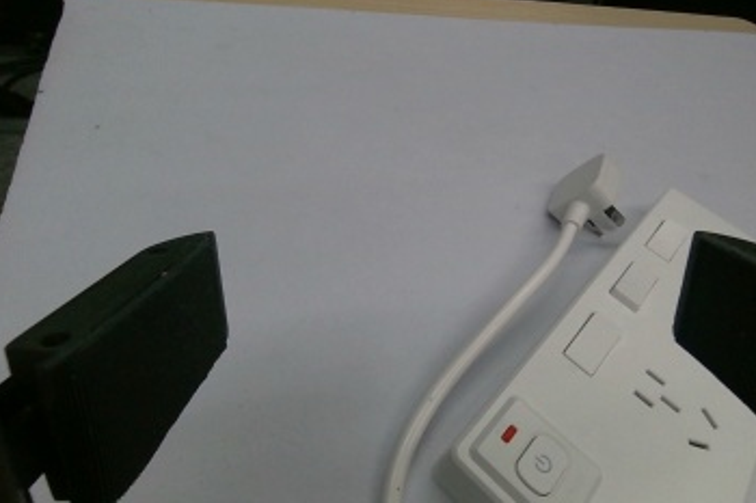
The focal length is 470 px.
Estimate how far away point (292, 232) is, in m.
0.230
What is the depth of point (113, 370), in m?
0.061
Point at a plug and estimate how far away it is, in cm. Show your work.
Position in the image: (588, 186)
Edge pixels: (550, 199), (617, 192)
Size in the image = sqrt((617 - 550)**2 + (199 - 192)**2) = 67 px
Real size ~ 3.6 cm
Depth = focal length * real size / size in the image = 470 * 3.6 / 67 = 25.3 cm
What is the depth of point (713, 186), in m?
0.331
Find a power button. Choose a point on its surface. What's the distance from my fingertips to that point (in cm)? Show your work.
Where the fingertips would meet: at (461, 252), depth ~ 11.2 cm
Power button: at (541, 465), depth ~ 15.4 cm
Forward = object depth - fingertip depth = 15.4 - 11.2 = 4.2 cm
Right of the fingertips ~ 3.0 cm
Down from the fingertips ~ 7.1 cm
Total distance = sqrt(forward**2 + right**2 + down**2) = sqrt(4.2**2 + 3.0**2 + 7.1**2) = 8.8 cm
